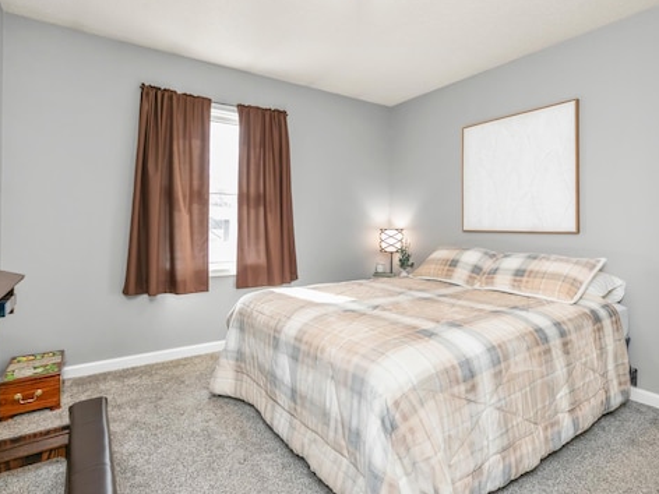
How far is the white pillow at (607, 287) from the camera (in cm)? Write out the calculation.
Opposite edges: (584, 293), (625, 293)
Physical size ≈ 28.0 cm
Size in pixels = 625 - 584 = 41 px
Focal length ≈ 390 px
Depth = focal length × physical size / size in pixels = 390 × 28.0 / 41 = 266.3 cm
